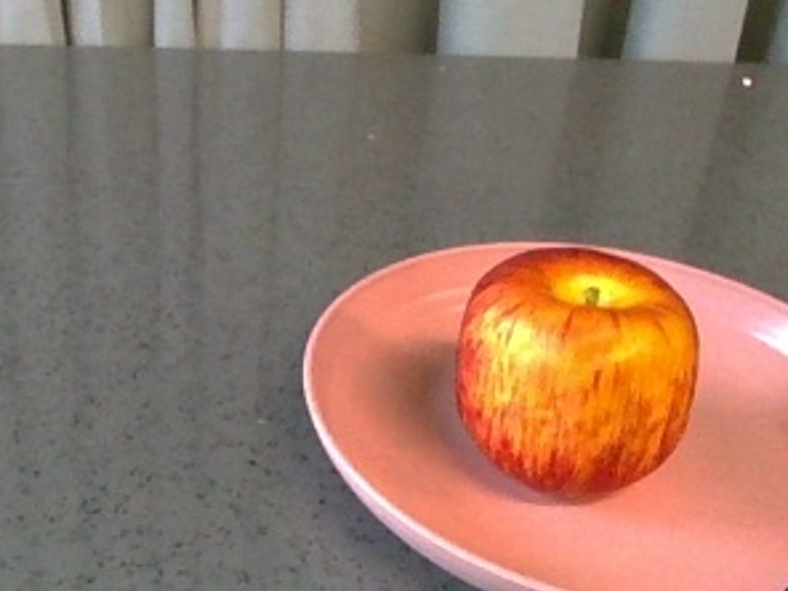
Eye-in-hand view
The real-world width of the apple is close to 67 mm.
